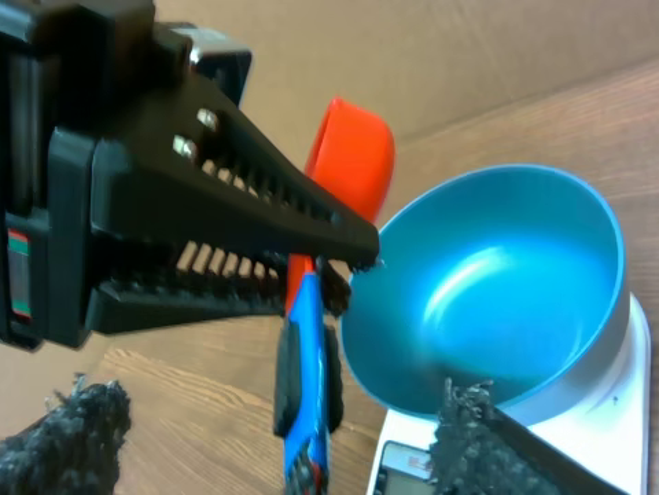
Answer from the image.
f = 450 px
Work out whether pixel (552, 217) or pixel (440, 116) is the more distant one.
1: pixel (552, 217)
2: pixel (440, 116)
Answer:
2
How far away does pixel (131, 54) sit from the point where this was shot?
1: 10.6 cm
2: 22.7 cm
Answer:
1
I'd like to know the distance between pixel (629, 268) and pixel (379, 319).
1: 16.9 cm
2: 11.2 cm
3: 7.3 cm
Answer:
1
From the camera, how far is pixel (379, 319)?
1: 32.6 cm
2: 56.1 cm
Answer:
1
